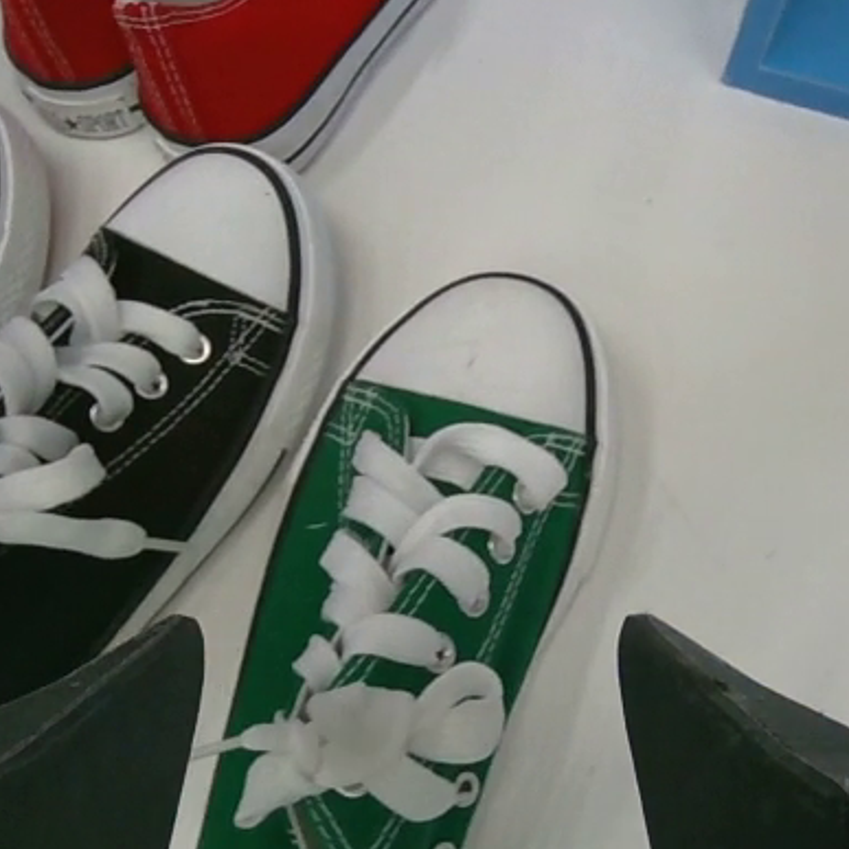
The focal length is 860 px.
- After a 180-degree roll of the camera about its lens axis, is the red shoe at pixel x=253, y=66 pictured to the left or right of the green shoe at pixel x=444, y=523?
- right
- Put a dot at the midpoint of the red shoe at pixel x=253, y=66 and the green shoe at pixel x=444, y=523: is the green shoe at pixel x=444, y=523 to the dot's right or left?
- right
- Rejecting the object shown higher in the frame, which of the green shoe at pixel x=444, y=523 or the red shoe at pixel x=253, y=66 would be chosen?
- the green shoe
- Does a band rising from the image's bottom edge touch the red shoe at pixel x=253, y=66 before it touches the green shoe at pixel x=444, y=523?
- no
